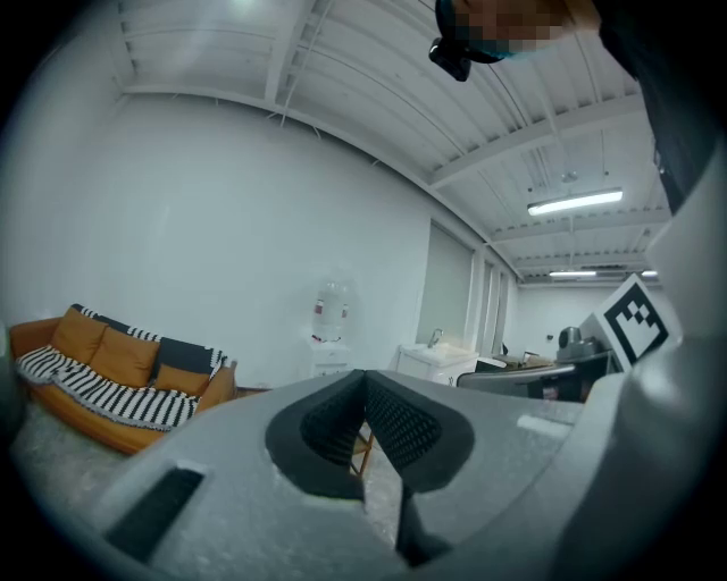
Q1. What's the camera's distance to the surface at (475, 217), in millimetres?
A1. 2563 mm

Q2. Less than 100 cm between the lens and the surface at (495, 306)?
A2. No

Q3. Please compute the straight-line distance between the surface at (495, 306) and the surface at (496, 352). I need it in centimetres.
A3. 122.6 cm

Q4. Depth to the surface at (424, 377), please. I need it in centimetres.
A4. 149.1 cm

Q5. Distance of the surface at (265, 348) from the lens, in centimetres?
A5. 116.5 cm

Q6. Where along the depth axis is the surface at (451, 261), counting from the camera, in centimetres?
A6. 265.9 cm

